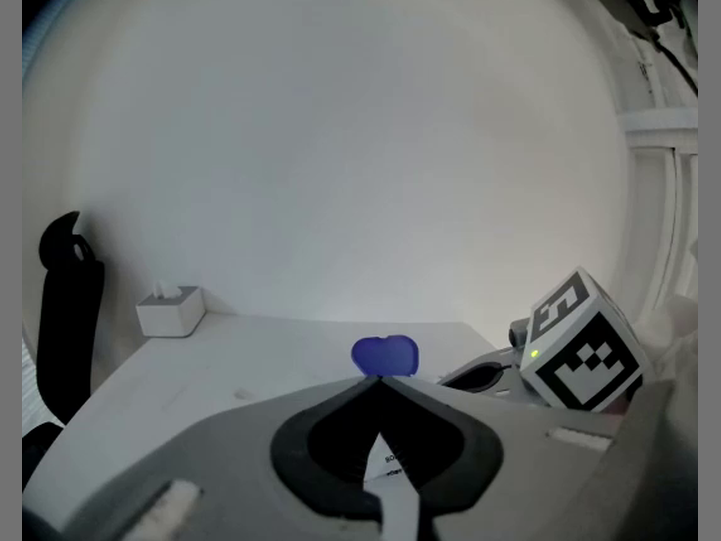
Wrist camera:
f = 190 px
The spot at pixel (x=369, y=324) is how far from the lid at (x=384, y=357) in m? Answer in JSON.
{"result_m": 0.20}
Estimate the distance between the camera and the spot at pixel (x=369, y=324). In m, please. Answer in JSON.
{"result_m": 0.44}
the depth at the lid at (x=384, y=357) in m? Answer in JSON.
{"result_m": 0.24}
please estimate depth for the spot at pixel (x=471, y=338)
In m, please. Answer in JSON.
{"result_m": 0.42}
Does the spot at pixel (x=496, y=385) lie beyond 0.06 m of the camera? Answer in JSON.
{"result": true}
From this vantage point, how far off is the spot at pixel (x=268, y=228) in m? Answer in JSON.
{"result_m": 0.38}
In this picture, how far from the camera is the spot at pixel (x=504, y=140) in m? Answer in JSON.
{"result_m": 0.38}
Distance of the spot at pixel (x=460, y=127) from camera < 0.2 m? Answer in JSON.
{"result": false}
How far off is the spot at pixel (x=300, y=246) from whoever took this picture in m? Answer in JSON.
{"result_m": 0.39}
